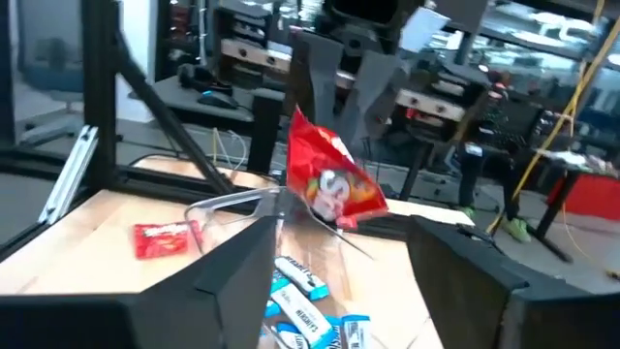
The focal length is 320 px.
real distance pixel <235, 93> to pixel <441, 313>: 1129 mm
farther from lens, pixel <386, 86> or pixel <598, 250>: pixel <598, 250>
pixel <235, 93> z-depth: 1115 mm
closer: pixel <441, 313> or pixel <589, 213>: pixel <441, 313>
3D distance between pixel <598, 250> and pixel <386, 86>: 3813 mm
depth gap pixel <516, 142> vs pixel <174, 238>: 1751 mm
